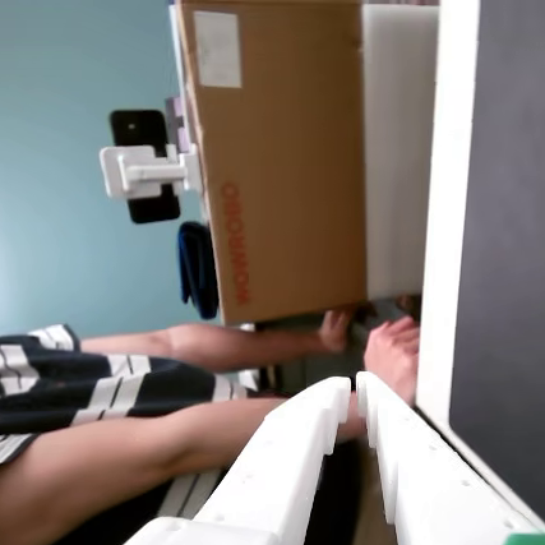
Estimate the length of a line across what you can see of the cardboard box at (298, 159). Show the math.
Physical size ~ 26.3 cm
Endpoints: (204, 162), (363, 157)
Size in the image = sqrt((363 - 204)**2 + (162 - 157)**2) = 159 px
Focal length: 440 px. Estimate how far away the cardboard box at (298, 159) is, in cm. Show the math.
Depth = focal length * physical size / size in the image = 440 * 26.3 / 159 = 72.8 cm
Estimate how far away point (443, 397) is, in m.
0.491
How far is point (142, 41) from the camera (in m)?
2.282
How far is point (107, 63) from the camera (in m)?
2.262
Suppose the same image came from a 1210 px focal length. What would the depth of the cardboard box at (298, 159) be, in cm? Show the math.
Depth = focal length * physical size / size in the image = 1210 * 26.3 / 159 = 200.1 cm
